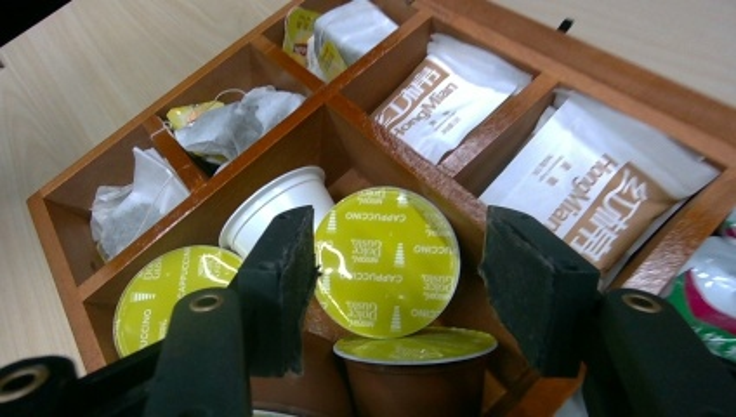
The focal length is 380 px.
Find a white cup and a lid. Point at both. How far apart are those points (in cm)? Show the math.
White cup: at (297, 190), depth ~ 14.4 cm
Lid: at (387, 251), depth ~ 13.0 cm
Offset across the image ~ 4.0 cm
Depth offset = 14.4 - 13.0 = 1.4 cm
Distance = sqrt(offset across the image**2 + depth offset**2) = sqrt(4.0**2 + 1.4**2) = 4.2 cm
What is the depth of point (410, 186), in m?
0.142
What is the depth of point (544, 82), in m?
0.136
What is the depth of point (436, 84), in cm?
16.6
